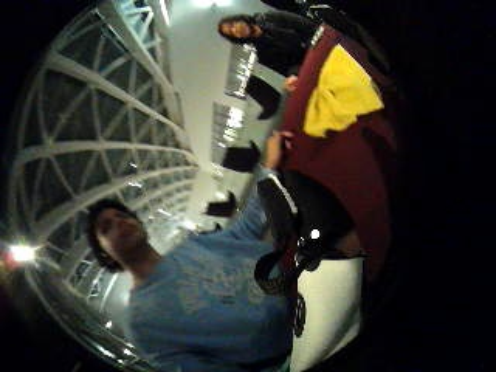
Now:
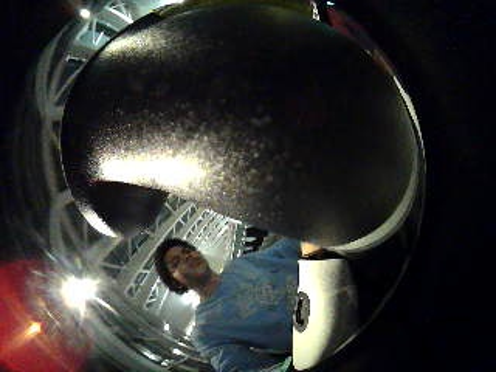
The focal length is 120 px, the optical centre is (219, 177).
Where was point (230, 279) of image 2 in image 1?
[171, 259]
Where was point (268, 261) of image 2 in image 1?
[223, 242]
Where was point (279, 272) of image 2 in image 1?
[235, 255]
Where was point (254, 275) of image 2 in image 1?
[204, 257]
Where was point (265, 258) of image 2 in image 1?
[219, 239]
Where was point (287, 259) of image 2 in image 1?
[245, 241]
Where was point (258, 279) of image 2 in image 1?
[208, 263]
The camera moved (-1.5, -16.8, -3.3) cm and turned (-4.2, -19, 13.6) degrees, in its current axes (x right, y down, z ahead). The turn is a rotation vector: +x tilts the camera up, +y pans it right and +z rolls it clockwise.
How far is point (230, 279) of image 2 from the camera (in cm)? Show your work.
In image 1: (171, 259)
Lens distortion: too large to triangulate
Depth ≈ 41.7 cm
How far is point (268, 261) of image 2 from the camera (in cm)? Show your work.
In image 1: (223, 242)
Lens distortion: too large to triangulate
Depth ≈ 43.1 cm
